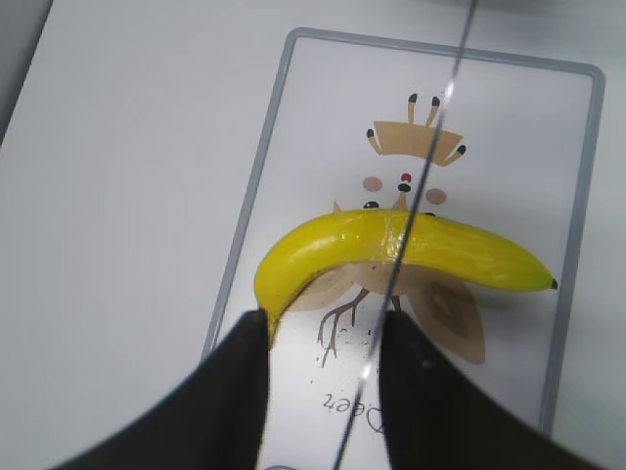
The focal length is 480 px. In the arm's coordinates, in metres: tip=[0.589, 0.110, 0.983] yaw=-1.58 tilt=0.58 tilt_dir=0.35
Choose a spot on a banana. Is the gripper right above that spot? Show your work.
Banana: pixel (391, 244)
Going straight down, the gripper lands at: (388, 326)
Error right in the image ~ 0.006 m
Error up in the image ~ 0.050 m
Image right, in the arm's axes = (cos(yaw), sin(yaw)) = (cos(-1.58), sin(-1.58)) = (-0.009, -1.000)
Image up, in the arm's axes = (-sin(yaw), cos(yaw)) = (1.000, -0.009)
Move = error right * image right + error up * image up = 0.006 * (-0.009, -1.000) + 0.050 * (1.000, -0.009) = (0.050, -0.006) m
New position = tip + move = (0.589, 0.110) + (0.050, -0.006) = (0.639, 0.104) m
Length of the move = sqrt(0.050**2 + (-0.006)**2) = 0.050 m
Lined up (within 0.02 m)? 0.050 >= 0.02, so no
